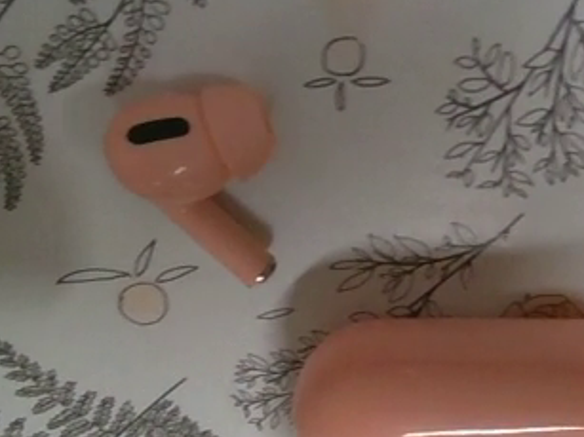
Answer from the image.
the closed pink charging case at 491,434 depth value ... 10.3cm
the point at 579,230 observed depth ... 11.0cm
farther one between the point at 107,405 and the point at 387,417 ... The point at 107,405
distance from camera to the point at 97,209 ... 11.6cm
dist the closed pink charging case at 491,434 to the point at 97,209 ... 6.7cm
